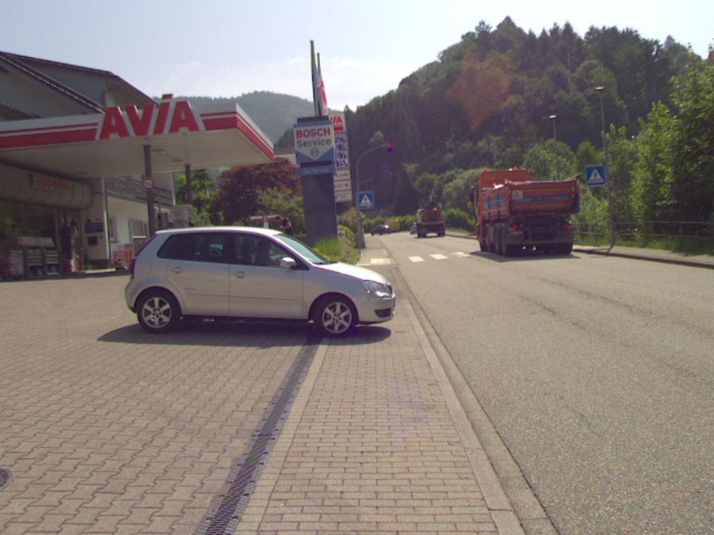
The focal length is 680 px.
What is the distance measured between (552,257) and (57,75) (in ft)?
76.0

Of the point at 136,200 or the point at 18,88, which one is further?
the point at 136,200

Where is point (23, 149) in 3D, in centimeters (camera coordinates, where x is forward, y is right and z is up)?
(2111, -1039, 359)

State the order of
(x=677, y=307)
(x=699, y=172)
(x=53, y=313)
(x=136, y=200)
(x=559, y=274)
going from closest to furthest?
(x=677, y=307) → (x=53, y=313) → (x=559, y=274) → (x=699, y=172) → (x=136, y=200)

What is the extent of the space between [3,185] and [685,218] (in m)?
23.0

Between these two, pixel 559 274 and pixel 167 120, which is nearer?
pixel 559 274

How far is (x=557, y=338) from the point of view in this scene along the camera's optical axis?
27.7 feet

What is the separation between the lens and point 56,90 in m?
27.3

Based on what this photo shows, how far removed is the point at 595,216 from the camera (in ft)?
113

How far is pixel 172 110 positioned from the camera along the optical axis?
2096 centimetres

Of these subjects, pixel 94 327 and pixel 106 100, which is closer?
pixel 94 327

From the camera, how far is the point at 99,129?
21.0 m

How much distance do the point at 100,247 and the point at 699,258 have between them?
23.0 m

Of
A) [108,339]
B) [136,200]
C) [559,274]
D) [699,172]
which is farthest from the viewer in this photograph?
[136,200]

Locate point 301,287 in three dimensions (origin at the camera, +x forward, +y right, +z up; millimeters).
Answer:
(9190, -754, -252)

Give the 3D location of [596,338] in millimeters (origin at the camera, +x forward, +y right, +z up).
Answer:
(8138, 2852, -810)

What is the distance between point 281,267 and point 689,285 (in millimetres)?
7745

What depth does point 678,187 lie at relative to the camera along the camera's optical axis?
73.5ft

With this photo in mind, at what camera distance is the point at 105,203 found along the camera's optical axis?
2930 cm

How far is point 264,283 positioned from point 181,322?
1.62 m

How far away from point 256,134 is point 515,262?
33.5ft

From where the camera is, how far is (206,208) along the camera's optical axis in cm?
5608

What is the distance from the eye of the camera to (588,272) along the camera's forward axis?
54.9 ft
